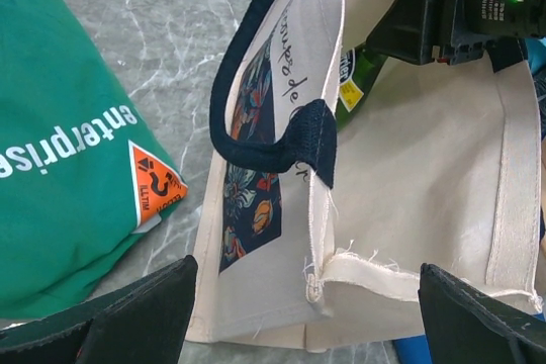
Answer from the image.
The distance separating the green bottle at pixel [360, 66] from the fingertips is 30.6cm.
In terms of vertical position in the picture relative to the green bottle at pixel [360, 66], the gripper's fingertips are further down.
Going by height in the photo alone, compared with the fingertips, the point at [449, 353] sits lower.
